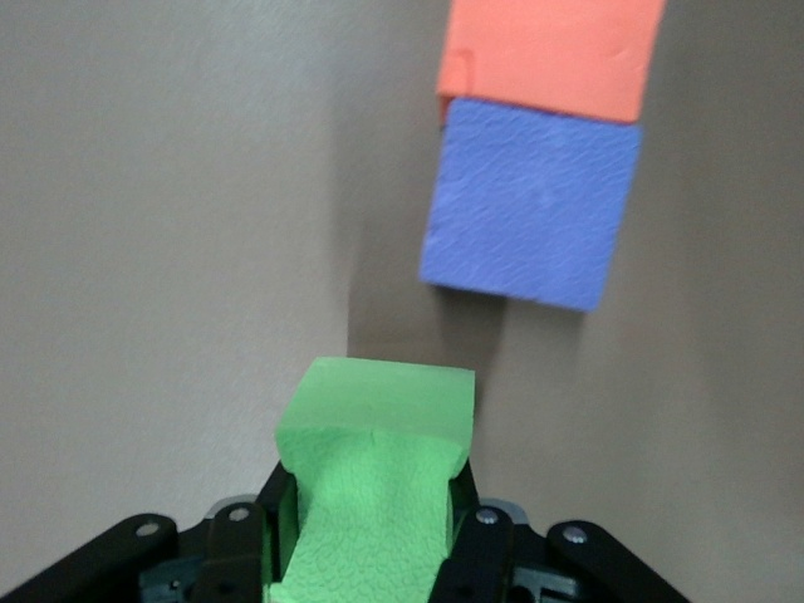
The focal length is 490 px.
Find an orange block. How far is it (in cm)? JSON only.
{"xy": [573, 57], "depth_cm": 14.3}
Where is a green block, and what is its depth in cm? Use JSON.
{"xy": [374, 434], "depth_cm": 13.5}
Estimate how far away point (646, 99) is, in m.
0.200
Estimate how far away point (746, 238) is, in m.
0.212
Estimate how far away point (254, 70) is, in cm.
19.5
